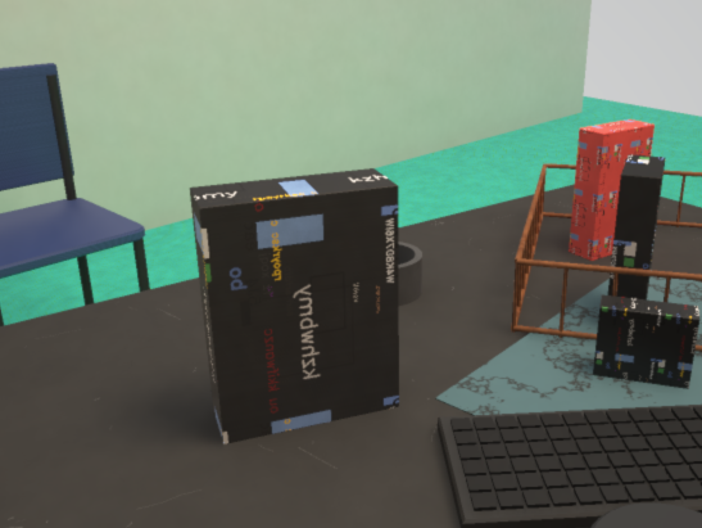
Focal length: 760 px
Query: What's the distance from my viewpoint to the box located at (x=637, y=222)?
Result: Roughly 75.0 centimetres from the viewpoint.
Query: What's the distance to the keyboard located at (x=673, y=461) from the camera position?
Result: Looks like 56.7 centimetres.
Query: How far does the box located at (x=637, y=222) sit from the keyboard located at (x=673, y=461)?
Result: My estimate is 26.8 centimetres.
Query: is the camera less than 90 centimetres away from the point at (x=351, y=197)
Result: yes
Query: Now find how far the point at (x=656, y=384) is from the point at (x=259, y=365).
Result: Around 37.0 centimetres, point to point.
